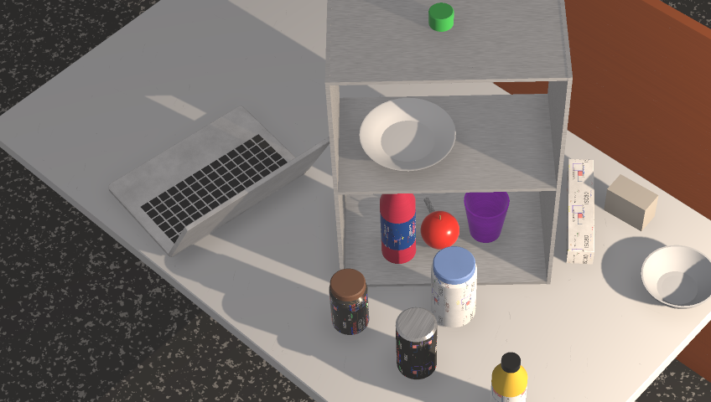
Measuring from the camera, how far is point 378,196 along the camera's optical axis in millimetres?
2730

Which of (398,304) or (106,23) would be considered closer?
(398,304)

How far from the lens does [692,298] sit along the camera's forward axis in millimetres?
2572

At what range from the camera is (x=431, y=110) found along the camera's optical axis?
248.9cm

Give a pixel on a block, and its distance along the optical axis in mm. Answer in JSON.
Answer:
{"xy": [630, 203], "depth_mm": 2634}

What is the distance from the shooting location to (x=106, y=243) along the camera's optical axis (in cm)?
360.3

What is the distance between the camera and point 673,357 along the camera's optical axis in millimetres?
2529

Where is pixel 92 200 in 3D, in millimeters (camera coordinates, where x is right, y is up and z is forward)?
(-475, 1, 2758)

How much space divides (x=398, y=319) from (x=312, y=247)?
30.5 centimetres

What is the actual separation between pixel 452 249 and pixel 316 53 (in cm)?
64.4

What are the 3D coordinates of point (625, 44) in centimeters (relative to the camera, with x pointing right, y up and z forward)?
(49.7, 28.7, 280.4)

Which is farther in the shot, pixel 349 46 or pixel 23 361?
pixel 23 361

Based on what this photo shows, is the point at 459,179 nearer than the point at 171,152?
Yes

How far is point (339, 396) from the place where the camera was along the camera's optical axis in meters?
2.485

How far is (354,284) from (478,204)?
0.308 metres

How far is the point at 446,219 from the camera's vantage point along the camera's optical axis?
261.7 centimetres

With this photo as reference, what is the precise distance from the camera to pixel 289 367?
2523 millimetres

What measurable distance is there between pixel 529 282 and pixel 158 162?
0.714 metres

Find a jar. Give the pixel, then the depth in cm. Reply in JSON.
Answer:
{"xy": [349, 301], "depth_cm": 248.1}
